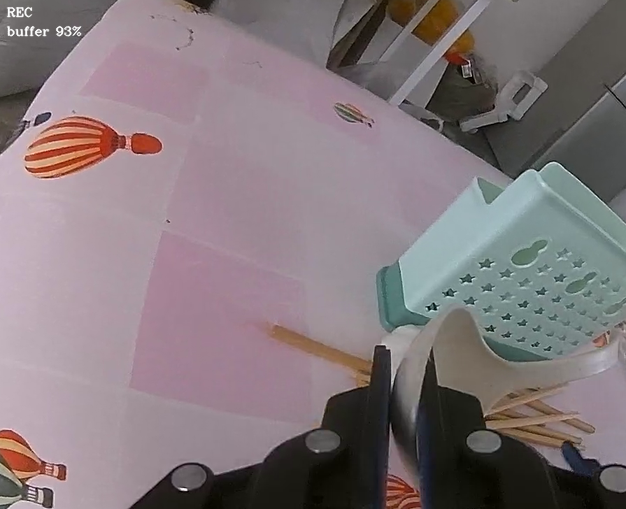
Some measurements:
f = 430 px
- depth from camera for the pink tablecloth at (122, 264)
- 21.7cm from the camera.
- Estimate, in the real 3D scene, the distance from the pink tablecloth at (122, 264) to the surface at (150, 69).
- It comes to 19.8cm.
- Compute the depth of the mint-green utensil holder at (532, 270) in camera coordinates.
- It's roughly 23.6cm from the lens.
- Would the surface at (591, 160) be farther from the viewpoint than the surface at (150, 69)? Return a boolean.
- true
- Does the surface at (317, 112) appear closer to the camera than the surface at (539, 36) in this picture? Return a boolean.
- true
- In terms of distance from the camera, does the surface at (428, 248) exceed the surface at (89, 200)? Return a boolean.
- true
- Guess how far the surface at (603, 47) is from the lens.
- Depth: 168.5cm.
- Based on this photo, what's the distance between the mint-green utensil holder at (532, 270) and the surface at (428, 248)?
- Around 7.3cm.
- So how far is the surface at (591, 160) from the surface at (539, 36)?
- It's about 81.3cm.
